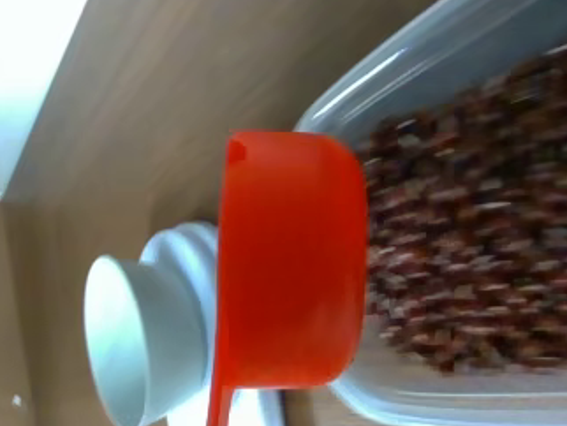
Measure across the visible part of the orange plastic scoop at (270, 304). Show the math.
Actual size ~ 2.6 cm
Opposite edges: (217, 301), (363, 311)
Size in pixels = sqrt((363 - 217)**2 + (311 - 301)**2) = 146 px
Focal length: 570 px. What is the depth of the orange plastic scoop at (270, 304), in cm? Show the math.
Distance = focal length * actual size / size in pixels = 570 * 2.6 / 146 = 10.2 cm
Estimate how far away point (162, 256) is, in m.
0.404
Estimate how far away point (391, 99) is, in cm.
18.9
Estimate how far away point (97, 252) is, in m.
0.671
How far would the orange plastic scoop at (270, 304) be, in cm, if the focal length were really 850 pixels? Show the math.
Distance = focal length * actual size / size in pixels = 850 * 2.6 / 146 = 15.1 cm
